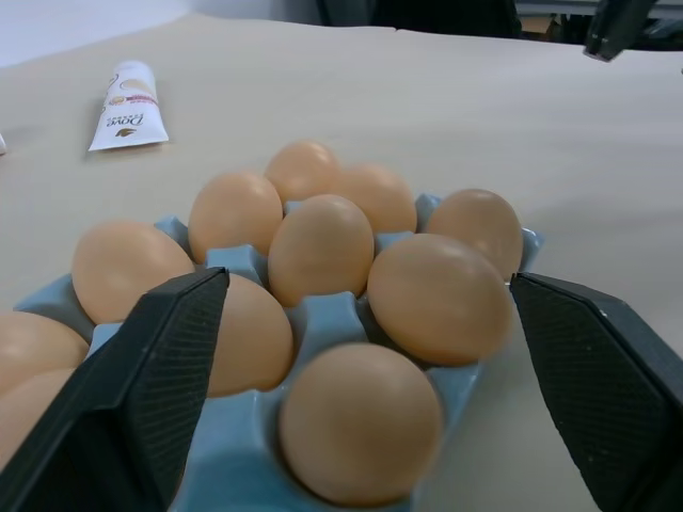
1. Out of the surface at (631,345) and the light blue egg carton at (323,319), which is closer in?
surface at (631,345)
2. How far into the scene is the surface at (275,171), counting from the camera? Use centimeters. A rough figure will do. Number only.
20
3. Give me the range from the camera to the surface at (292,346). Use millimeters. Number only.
135
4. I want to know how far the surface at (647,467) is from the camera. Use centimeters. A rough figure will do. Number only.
6
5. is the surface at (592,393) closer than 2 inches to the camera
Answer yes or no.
No.
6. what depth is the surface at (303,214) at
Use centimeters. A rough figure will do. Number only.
16
